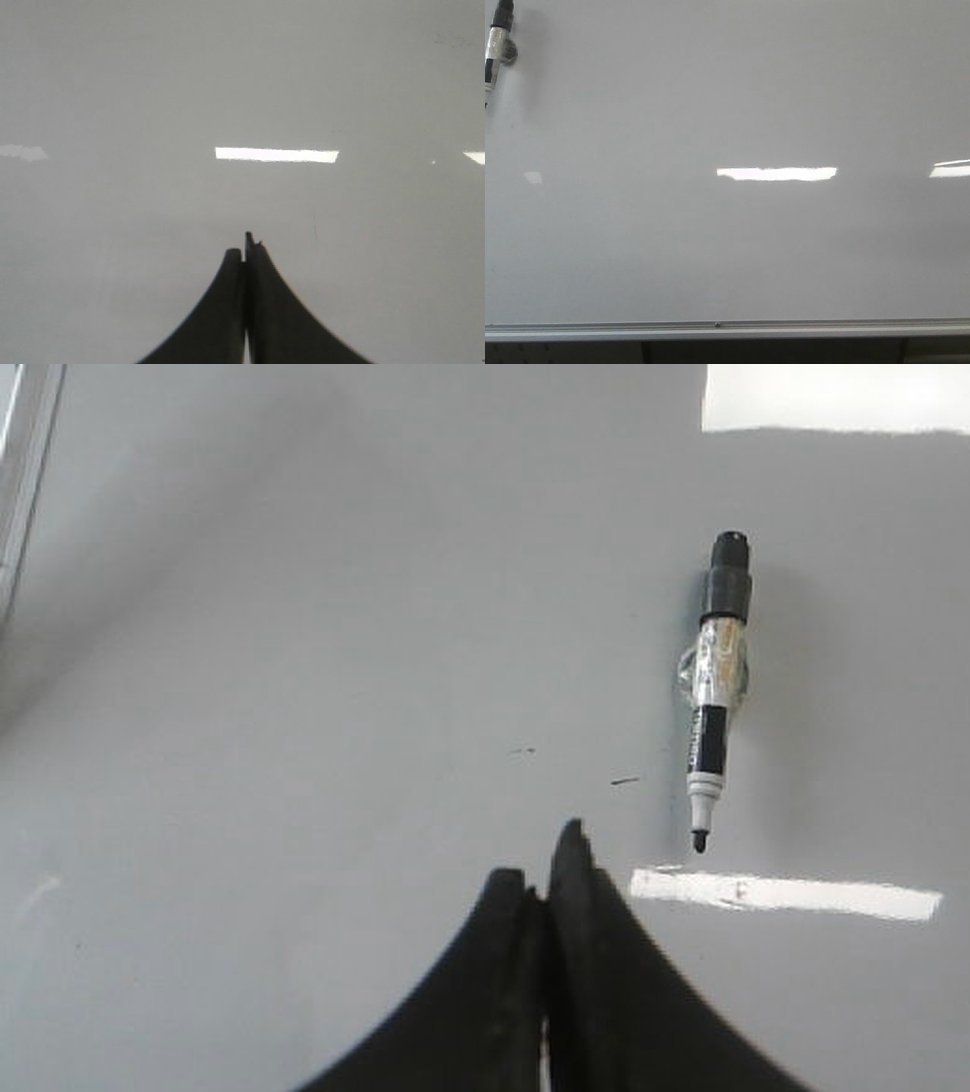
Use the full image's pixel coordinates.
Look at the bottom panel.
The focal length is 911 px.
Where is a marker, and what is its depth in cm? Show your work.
Position in the image: (719, 675)
Edges: (681, 691), (746, 693)
Size in pixels = sqrt((746 - 681)**2 + (693 - 691)**2) = 65 px
Actual size ~ 2.7 cm
Depth = focal length * actual size / size in pixels = 911 * 2.7 / 65 = 37.8 cm
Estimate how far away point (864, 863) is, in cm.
37.1
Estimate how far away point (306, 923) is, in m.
0.367
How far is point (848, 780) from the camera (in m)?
0.381
